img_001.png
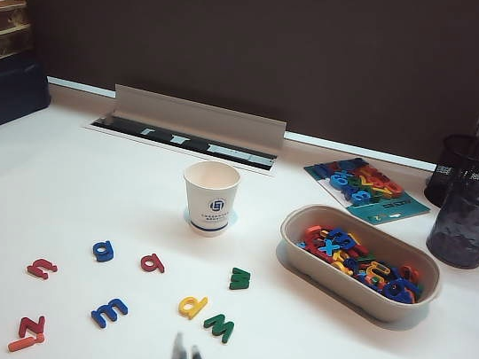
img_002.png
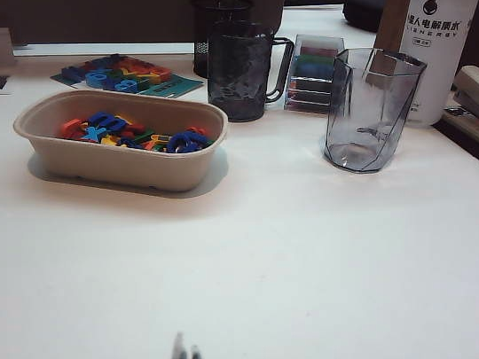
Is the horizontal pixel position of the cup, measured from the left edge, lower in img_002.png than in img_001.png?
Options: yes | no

no

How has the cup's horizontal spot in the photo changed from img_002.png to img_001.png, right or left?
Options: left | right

left

